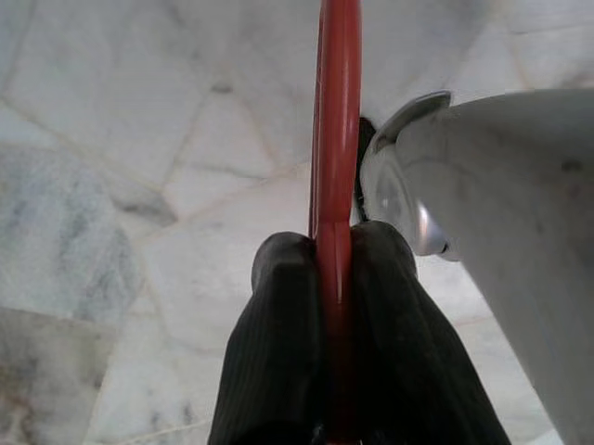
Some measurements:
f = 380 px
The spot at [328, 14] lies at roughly 7.5 centimeters from the camera.
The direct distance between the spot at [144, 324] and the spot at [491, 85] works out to 71.2 centimeters.
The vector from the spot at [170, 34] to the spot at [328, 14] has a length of 60.1 centimeters.
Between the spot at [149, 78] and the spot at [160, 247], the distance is 28.3 centimeters.
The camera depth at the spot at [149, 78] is 59.7 centimeters.
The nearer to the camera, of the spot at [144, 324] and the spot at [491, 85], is the spot at [491, 85].
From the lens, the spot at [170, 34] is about 57.7 centimeters away.
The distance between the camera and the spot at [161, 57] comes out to 58.7 centimeters.
